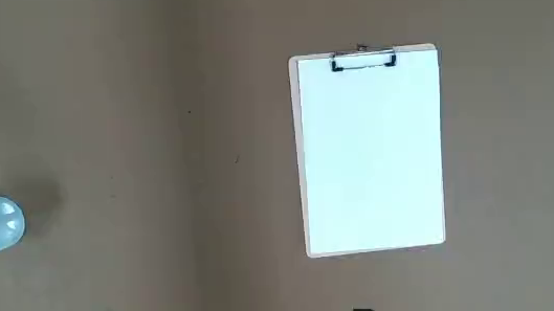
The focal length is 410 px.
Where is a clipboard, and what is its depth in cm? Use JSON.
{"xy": [366, 103], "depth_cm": 60.3}
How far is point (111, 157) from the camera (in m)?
0.61
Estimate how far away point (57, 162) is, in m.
0.61
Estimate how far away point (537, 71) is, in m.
0.60
